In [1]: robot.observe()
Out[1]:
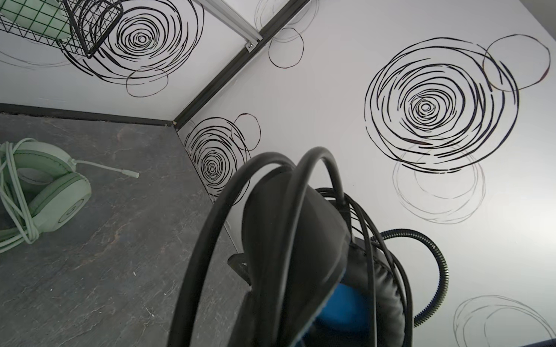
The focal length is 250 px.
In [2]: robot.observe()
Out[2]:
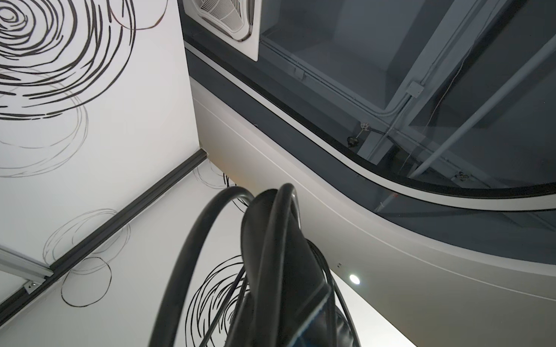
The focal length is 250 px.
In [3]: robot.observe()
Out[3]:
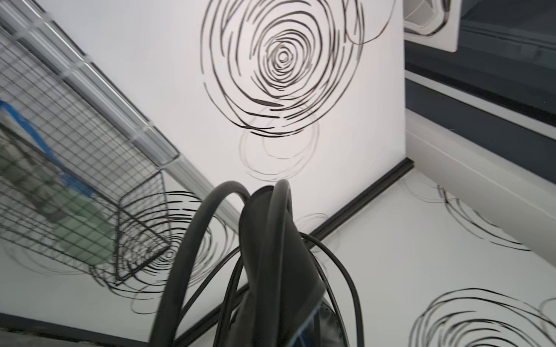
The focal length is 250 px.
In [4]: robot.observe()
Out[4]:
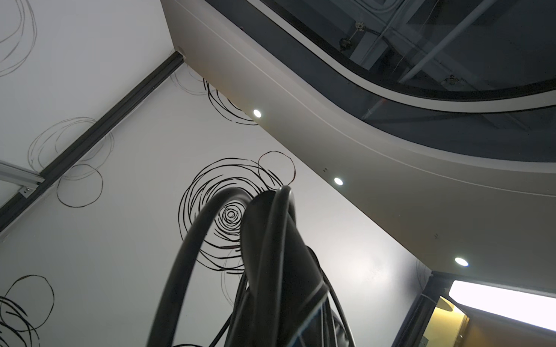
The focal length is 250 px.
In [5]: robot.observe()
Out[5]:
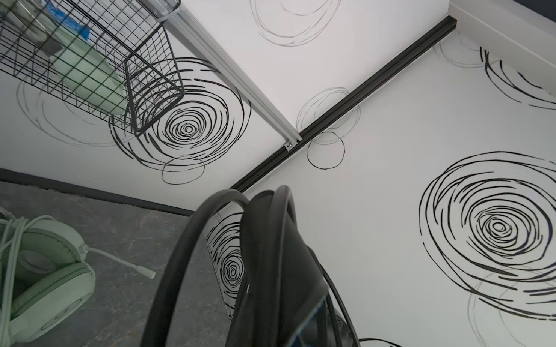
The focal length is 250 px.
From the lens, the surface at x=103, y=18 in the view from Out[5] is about 331mm away.
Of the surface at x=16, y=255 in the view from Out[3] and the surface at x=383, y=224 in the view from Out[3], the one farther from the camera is the surface at x=383, y=224 in the view from Out[3].
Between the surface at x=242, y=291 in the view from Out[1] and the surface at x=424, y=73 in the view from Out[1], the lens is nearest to the surface at x=424, y=73 in the view from Out[1].
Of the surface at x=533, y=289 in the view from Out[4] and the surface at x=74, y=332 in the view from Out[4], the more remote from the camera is the surface at x=74, y=332 in the view from Out[4].
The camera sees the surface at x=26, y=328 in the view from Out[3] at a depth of 476mm.
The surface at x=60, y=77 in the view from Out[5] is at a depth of 220mm.
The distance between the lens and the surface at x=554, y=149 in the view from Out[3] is 1757mm.
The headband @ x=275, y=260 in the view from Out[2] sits 82mm from the camera.
